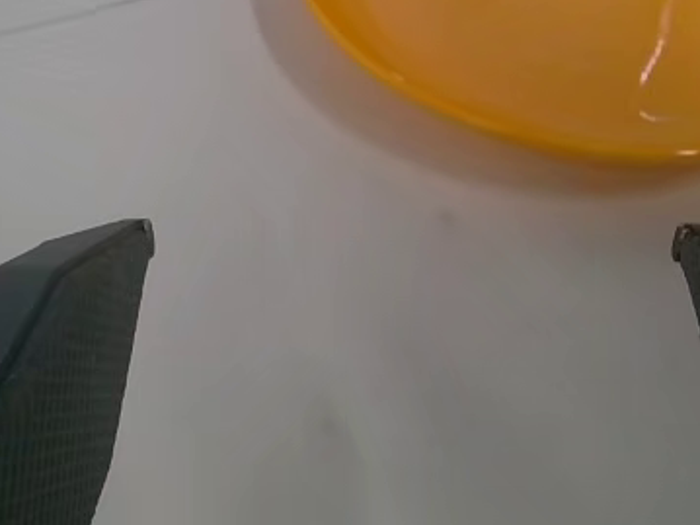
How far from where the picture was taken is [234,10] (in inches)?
10.39

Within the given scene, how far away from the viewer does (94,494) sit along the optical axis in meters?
0.082

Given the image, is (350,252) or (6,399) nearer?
(6,399)

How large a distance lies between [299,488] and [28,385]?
0.115 meters

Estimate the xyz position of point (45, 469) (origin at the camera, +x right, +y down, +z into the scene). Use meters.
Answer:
(-0.027, 0.019, 0.071)

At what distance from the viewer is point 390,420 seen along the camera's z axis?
183 mm

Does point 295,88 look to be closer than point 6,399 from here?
No

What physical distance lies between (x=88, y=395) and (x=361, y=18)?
0.196m

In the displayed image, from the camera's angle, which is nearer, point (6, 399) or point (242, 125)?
point (6, 399)

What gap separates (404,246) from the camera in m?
0.213

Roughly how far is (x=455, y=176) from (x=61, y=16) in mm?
152

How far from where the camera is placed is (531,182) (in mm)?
222

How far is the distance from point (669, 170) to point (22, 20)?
0.221m

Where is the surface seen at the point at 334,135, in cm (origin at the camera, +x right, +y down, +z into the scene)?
(-0.5, -3.9, 23.5)

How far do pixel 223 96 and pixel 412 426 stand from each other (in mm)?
122

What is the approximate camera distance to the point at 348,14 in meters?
0.247

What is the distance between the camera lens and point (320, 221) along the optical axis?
0.218 meters

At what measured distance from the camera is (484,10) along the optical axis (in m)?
0.256

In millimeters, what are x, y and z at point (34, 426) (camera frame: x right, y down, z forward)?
(-28, 14, 68)

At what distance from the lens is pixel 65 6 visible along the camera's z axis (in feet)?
0.873

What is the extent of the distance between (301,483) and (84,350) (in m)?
0.104
